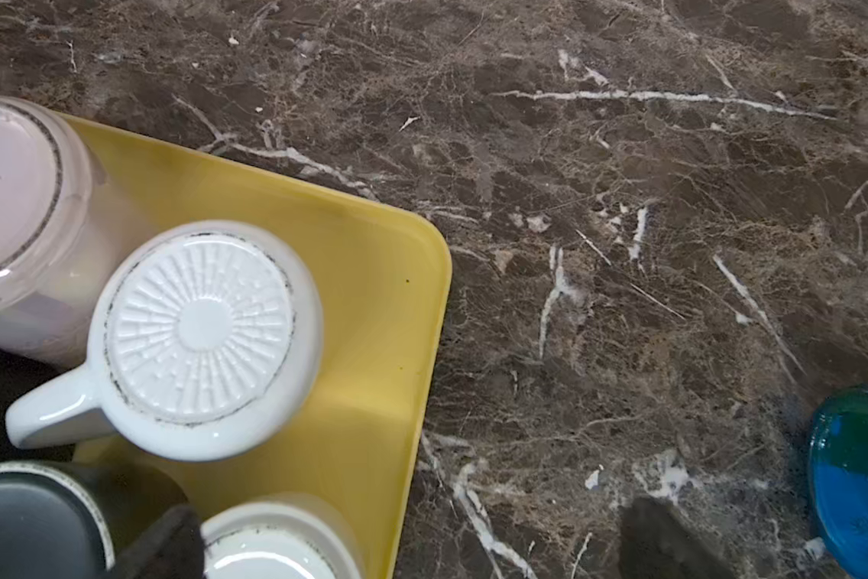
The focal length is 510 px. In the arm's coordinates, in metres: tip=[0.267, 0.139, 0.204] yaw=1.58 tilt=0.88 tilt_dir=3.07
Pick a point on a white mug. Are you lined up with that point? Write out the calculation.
White mug: at (199, 370)
Spot straight below the gripper: (373, 495)
Offset right in the picture ~ -0.072 m
Offset up in the picture ~ 0.044 m
Picture right, in the arm's axes = (cos(yaw), sin(yaw)) = (cos(1.58), sin(1.58)) = (-0.009, 1.000)
Picture up, in the arm's axes = (-sin(yaw), cos(yaw)) = (-1.000, -0.009)
Move = offset right * picture right + offset up * picture up = -0.072 * (-0.009, 1.000) + 0.044 * (-1.000, -0.009) = (-0.043, -0.072) m
New position = tip + move = (0.267, 0.139) + (-0.043, -0.072) = (0.224, 0.067) m
Distance to move = sqrt((-0.043)**2 + (-0.072)**2) = 0.084 m
Lined up (within 0.02 m)? 0.084 >= 0.02, so no
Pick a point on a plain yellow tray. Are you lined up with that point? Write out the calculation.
Plain yellow tray: at (341, 453)
Spot straight below the gripper: (373, 495)
Offset right in the picture ~ -0.018 m
Offset up in the picture ~ 0.018 m
Picture right, in the arm's axes = (cos(yaw), sin(yaw)) = (cos(1.58), sin(1.58)) = (-0.009, 1.000)
Picture up, in the arm's axes = (-sin(yaw), cos(yaw)) = (-1.000, -0.009)
Move = offset right * picture right + offset up * picture up = -0.018 * (-0.009, 1.000) + 0.018 * (-1.000, -0.009) = (-0.018, -0.018) m
New position = tip + move = (0.267, 0.139) + (-0.018, -0.018) = (0.249, 0.121) m
Distance to move = sqrt((-0.018)**2 + (-0.018)**2) = 0.025 m
Lined up (within 0.02 m)? 0.025 >= 0.02, so no
